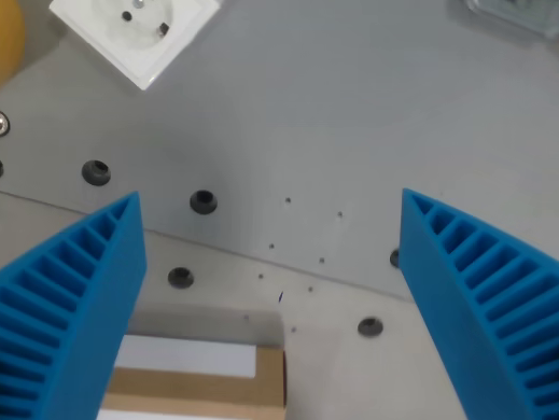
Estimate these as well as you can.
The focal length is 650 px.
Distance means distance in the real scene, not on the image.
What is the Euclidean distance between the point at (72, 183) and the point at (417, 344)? 26.7 centimeters
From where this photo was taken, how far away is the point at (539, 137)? 40.8 centimeters
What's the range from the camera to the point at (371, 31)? 37.8 centimeters
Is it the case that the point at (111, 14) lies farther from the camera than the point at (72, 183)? nope
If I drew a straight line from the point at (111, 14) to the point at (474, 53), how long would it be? 20.7 centimeters
